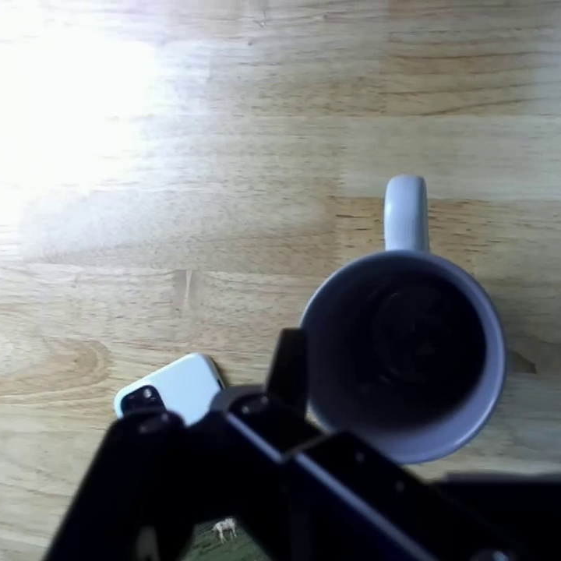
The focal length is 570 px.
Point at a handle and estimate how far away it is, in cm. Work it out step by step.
Location: (407, 236)
Endpoints: (384, 214), (427, 212)
Size in pixels = √((427 − 384)² + (214 − 212)²) = 43 px
True size ≈ 1.8 cm
Distance = focal length × true size / size in pixels = 570 × 1.8 / 43 = 23.9 cm
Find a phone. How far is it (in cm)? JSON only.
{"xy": [178, 390], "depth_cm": 37.1}
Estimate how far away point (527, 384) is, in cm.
34.0
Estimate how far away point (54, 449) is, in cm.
39.8
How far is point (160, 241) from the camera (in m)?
0.383
